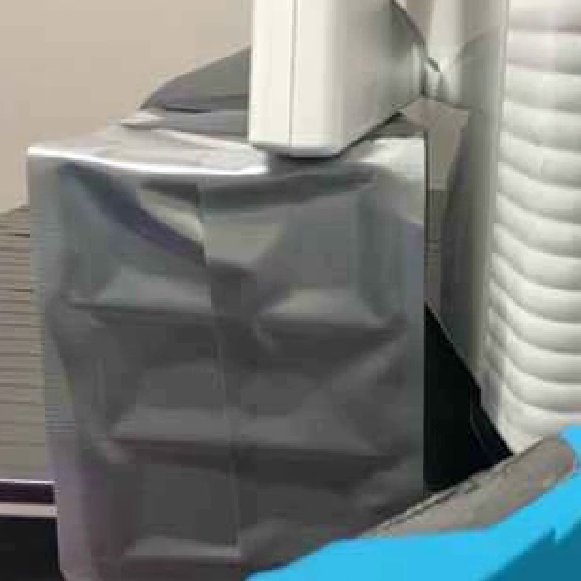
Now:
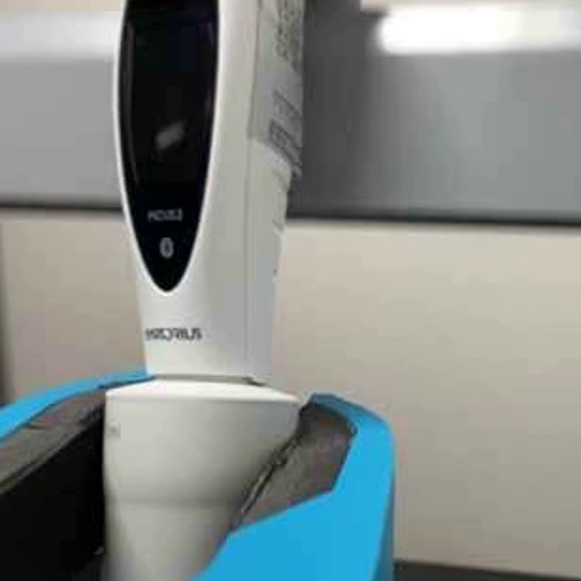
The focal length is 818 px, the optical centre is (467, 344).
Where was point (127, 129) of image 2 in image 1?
out of view
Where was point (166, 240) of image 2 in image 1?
out of view
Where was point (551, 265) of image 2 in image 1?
out of view
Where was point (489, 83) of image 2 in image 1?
out of view
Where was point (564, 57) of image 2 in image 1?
out of view
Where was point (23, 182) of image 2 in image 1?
out of view
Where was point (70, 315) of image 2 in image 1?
out of view
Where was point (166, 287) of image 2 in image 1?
out of view
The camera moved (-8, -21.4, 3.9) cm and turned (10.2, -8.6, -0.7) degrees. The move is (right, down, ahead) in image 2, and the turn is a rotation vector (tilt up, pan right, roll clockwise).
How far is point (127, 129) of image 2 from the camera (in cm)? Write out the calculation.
Same point in image 1: out of view, so can't triangulate
Estimated depth ≈ 12.9 cm
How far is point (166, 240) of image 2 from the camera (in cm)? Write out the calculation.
Same point in image 1: out of view, so can't triangulate
Estimated depth ≈ 12.8 cm
